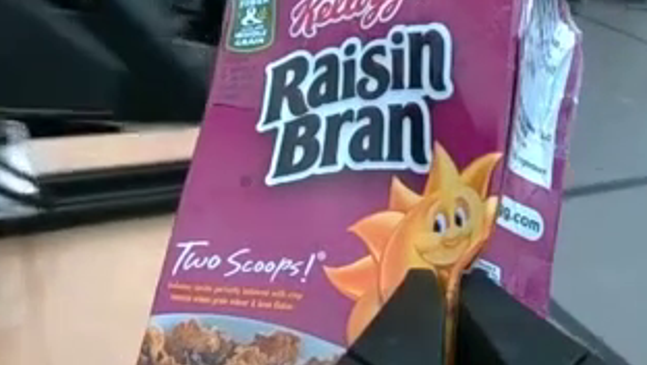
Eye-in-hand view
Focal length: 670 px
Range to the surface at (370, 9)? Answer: 12.9 centimeters
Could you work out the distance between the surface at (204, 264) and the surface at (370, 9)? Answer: 5.8 centimeters
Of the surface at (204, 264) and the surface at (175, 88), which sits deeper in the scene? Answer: the surface at (175, 88)
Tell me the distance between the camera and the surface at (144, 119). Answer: 20.0 centimeters
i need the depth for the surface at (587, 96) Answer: 386.3 centimeters
